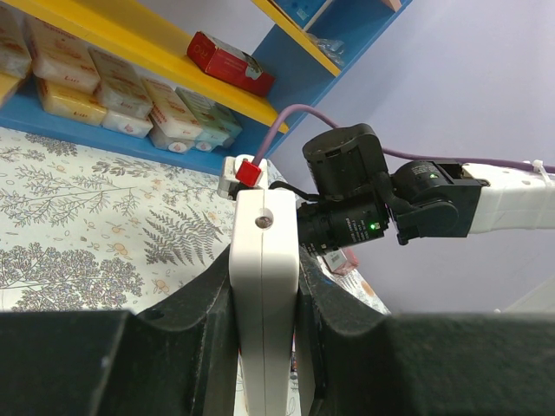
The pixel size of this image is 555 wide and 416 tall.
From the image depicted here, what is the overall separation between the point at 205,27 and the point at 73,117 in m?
0.430

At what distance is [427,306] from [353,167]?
0.586m

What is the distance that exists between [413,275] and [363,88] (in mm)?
453

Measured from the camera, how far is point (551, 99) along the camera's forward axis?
63.6 cm

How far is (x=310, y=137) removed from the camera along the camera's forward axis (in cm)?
89.0

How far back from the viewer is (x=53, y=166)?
0.378 metres

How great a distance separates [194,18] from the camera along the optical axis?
2.320ft

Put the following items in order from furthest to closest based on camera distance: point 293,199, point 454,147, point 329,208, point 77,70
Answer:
1. point 454,147
2. point 77,70
3. point 329,208
4. point 293,199

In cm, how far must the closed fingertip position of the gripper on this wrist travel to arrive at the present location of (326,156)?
17.8

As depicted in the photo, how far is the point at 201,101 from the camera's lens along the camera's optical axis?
635mm

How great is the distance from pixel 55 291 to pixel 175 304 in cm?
26.4

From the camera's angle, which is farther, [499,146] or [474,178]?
[499,146]

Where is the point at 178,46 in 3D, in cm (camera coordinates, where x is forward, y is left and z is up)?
(50.4, 13.8, 24.6)

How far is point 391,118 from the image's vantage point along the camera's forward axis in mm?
784

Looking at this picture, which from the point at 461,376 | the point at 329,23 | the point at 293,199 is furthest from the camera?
the point at 329,23

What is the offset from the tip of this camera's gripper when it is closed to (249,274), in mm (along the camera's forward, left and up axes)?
(-56, 4, 1)

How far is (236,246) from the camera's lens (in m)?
0.095

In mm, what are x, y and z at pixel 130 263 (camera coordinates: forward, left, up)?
(361, 149, -55)

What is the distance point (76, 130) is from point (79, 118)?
1.9 centimetres

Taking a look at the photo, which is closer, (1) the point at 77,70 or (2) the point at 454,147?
(1) the point at 77,70

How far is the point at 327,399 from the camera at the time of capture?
0.226ft

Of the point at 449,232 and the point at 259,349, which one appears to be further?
the point at 449,232

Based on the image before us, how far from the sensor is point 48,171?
0.368m

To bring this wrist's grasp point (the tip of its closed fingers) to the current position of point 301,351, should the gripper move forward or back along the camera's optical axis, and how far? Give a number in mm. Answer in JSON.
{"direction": "back", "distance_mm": 49}

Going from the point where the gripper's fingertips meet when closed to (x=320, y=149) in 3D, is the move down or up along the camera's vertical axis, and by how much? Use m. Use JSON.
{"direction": "up", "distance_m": 0.074}

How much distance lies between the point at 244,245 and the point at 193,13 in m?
0.750

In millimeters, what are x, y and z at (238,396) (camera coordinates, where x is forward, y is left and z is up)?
(340, 32, -187)
